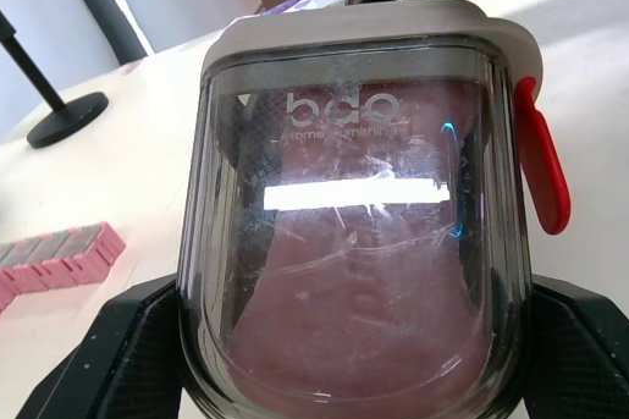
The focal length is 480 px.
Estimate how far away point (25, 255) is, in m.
0.28
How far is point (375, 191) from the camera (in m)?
0.09
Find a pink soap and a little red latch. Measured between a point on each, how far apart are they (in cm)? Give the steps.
Pink soap: pixel (358, 334), depth ≈ 8.1 cm
Little red latch: pixel (540, 163), depth ≈ 9.8 cm
Difference across the image ≈ 5.1 cm
Depth difference = 9.8 − 8.1 = 1.7 cm
Straight-line distance = √(difference across the image² + depth difference²) = √(5.1² + 1.7²) = 5.4 cm
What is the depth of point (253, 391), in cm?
8.1
